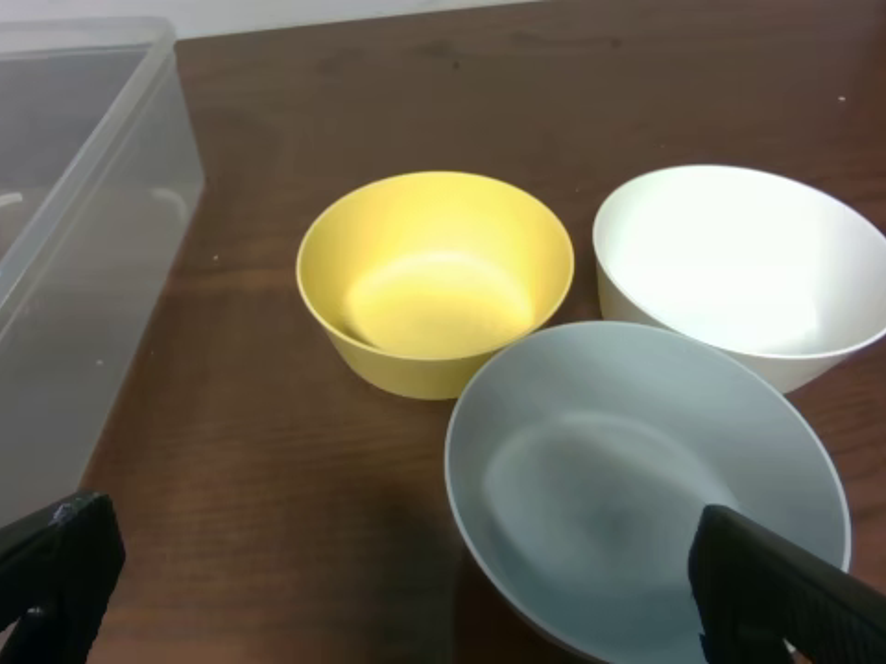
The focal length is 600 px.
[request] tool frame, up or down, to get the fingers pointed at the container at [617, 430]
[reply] down
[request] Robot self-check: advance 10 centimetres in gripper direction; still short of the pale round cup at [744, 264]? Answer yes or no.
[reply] yes
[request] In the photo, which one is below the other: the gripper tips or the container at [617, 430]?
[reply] the gripper tips
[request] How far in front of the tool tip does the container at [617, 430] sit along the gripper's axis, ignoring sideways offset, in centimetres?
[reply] 13.4
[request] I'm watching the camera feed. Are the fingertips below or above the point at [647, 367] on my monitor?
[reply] below
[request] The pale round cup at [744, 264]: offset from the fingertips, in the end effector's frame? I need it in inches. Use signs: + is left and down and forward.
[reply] (-6.8, 0.9, 8.4)
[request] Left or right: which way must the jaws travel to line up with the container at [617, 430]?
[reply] right
